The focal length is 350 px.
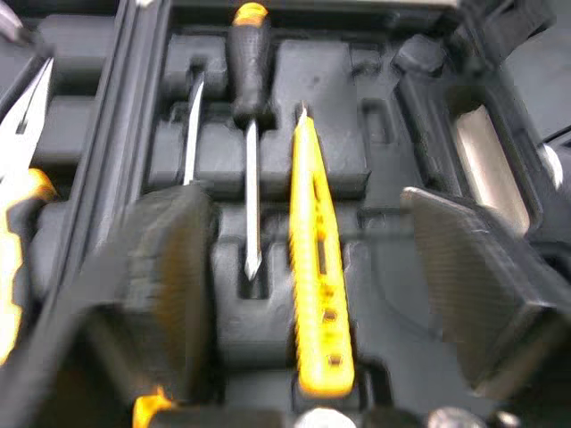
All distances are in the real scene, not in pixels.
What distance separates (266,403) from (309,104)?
10.5 cm

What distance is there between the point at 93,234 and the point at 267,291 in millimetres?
54

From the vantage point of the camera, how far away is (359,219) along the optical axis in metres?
0.125

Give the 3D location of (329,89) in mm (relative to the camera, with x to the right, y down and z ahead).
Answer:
(18, -51, 146)

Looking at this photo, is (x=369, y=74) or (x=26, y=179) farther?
(x=369, y=74)

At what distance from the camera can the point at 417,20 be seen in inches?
6.78

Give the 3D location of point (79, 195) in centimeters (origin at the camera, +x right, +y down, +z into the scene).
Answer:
(-6.6, -0.6, 11.1)

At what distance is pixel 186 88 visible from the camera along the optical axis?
143 millimetres

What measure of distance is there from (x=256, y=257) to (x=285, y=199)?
0.026 meters

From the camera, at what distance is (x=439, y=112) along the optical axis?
0.151m

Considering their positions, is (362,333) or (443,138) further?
(443,138)

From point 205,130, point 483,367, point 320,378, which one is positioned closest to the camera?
point 483,367

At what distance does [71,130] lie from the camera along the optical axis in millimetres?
128

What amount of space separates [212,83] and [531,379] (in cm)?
13.9

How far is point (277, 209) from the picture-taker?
12.6 centimetres

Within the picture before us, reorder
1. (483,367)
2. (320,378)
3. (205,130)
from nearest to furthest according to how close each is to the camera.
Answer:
(483,367) < (320,378) < (205,130)

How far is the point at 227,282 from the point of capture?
0.348 feet

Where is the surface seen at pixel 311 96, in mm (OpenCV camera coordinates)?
(10, -47, 141)

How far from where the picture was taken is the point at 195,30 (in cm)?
16.4

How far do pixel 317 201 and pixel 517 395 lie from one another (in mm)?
72

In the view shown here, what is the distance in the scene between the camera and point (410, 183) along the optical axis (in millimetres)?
135

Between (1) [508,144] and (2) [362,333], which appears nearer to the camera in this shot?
(2) [362,333]

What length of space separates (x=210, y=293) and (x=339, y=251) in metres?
0.043
